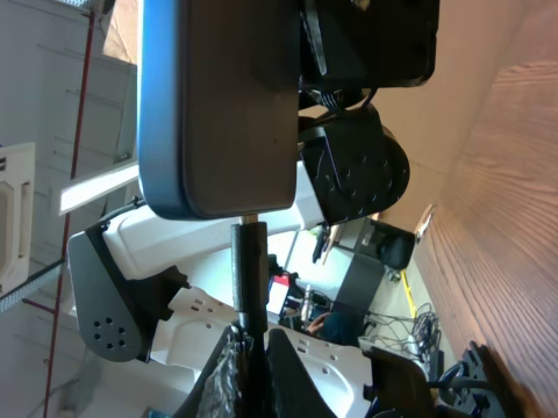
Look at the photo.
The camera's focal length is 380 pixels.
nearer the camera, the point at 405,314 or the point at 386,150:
The point at 386,150
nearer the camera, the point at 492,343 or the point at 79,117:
The point at 492,343
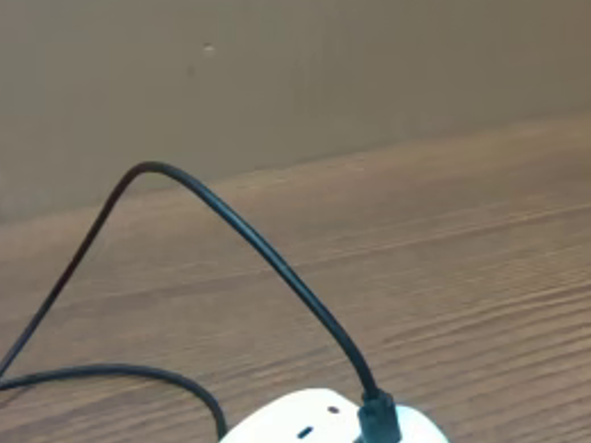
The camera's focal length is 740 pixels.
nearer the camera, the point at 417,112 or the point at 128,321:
The point at 128,321
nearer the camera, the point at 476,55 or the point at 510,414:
The point at 510,414
